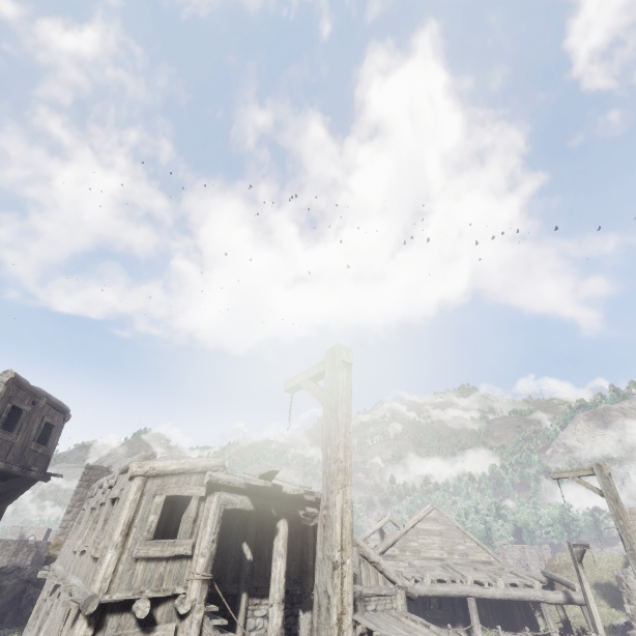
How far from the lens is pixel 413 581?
17.1 m

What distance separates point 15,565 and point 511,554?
173ft

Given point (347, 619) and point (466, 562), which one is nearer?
point (347, 619)

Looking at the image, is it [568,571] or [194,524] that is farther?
[568,571]

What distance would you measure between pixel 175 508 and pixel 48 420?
7.84 m

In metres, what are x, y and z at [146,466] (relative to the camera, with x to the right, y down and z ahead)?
(-4.46, 3.92, 8.62)

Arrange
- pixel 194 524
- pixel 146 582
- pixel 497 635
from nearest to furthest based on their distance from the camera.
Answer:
pixel 146 582 → pixel 194 524 → pixel 497 635

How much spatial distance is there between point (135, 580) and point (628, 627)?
1155 inches

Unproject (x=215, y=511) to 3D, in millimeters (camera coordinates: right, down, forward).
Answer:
(-2760, 5272, 8940)

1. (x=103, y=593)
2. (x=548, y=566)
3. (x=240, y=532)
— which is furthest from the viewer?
(x=548, y=566)

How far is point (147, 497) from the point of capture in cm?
840

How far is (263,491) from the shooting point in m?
9.87

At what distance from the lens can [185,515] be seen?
8778 millimetres

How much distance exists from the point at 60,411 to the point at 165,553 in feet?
38.6

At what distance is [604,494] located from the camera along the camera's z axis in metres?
9.26

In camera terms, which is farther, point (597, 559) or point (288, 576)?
point (597, 559)

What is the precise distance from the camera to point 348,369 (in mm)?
4745

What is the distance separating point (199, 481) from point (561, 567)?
115 feet

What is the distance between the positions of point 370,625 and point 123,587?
345 inches

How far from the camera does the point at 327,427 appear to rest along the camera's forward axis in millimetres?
4273

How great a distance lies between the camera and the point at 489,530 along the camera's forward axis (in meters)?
55.6

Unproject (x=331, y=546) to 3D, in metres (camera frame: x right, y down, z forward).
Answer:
(0.15, 2.41, 3.46)

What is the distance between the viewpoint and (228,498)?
9261 mm
